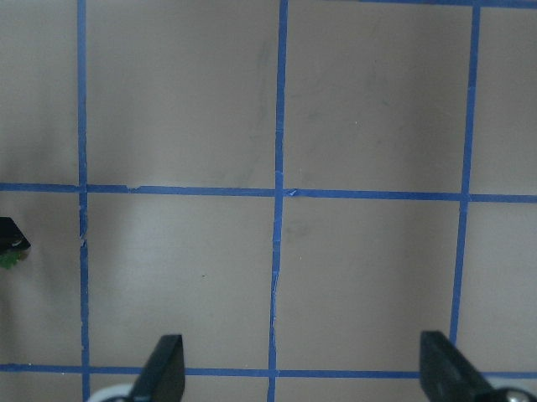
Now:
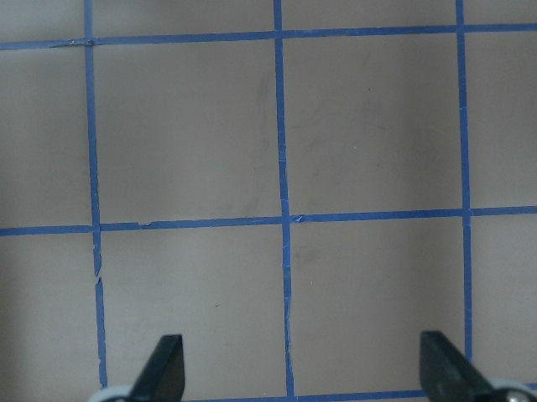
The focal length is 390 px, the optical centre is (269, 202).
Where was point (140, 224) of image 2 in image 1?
[128, 188]
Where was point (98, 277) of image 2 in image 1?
[83, 239]
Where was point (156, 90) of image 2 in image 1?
[151, 47]
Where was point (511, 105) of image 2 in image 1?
[522, 88]
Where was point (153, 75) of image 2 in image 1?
[148, 31]
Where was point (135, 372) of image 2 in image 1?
[117, 336]
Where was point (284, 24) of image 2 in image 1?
out of view
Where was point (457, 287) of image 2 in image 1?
[448, 272]
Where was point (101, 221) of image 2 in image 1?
[89, 182]
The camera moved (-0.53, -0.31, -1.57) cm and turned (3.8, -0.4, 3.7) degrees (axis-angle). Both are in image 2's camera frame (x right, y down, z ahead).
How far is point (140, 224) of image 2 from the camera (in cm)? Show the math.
In image 1: (128, 188)
Lens distortion: small
Corrected for the turn = (128, 188) rotated by (-3.8, 0.4, -3.7) degrees = (131, 223)
Shift in x = 131 − 140 = -9 px, too small to triangulate
Estimated depth ≈ 50.0 cm
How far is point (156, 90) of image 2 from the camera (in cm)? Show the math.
In image 1: (151, 47)
Lens distortion: small
Corrected for the turn = (151, 47) rotated by (-3.8, 0.4, -3.7) degrees = (148, 84)
Shift in x = 148 − 156 = -8 px, too small to triangulate
Estimated depth ≈ 49.5 cm
